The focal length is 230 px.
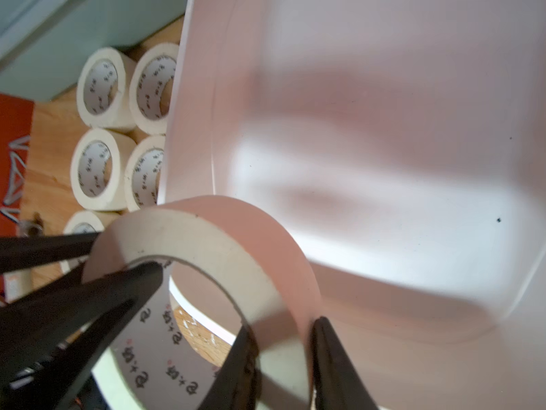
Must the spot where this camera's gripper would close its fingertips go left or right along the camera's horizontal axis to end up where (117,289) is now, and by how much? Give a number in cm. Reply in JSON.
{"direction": "left", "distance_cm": 7.0}

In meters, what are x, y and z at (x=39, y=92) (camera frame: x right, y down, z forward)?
(-0.443, -0.199, 0.459)

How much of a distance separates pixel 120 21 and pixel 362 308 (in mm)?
492

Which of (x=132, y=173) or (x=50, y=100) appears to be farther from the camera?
(x=50, y=100)

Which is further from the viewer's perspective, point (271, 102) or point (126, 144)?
point (126, 144)

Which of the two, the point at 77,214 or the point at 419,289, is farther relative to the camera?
the point at 77,214

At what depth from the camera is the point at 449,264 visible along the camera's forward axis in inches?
7.84

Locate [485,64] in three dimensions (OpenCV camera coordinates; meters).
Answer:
(0.193, -0.119, 0.194)

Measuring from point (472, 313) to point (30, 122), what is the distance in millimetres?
815

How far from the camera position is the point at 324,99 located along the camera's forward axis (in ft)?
0.836

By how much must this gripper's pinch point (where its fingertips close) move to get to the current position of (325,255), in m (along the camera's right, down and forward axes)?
(0.051, 0.001, 0.152)

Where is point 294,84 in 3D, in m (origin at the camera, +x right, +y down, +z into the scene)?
(0.026, -0.134, 0.270)

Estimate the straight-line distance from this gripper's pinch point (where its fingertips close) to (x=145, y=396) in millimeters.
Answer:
76

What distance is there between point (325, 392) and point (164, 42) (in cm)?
44.9

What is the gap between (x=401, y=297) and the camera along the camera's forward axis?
215mm

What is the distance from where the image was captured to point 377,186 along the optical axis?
227mm

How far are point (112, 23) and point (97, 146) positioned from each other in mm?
176

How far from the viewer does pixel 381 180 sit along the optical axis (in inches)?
8.87

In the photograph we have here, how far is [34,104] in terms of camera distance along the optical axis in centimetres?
51.8

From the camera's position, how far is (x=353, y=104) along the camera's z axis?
0.241 m

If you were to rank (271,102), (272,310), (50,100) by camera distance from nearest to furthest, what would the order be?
(272,310) → (271,102) → (50,100)

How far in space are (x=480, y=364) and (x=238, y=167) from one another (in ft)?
0.994

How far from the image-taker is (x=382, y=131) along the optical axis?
228mm

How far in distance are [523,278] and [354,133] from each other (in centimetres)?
18.6

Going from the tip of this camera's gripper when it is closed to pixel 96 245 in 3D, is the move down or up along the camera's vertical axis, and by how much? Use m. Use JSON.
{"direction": "up", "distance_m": 0.034}

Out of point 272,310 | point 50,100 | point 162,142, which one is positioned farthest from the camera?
point 50,100

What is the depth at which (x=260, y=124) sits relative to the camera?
28.7 centimetres
